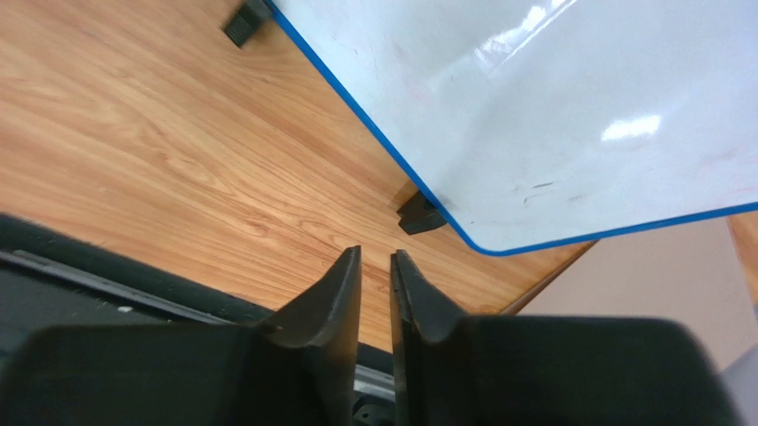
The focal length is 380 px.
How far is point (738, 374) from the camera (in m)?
0.450
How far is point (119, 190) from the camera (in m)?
0.228
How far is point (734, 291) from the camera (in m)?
0.393
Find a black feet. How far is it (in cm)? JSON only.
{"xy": [422, 219], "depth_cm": 24.6}
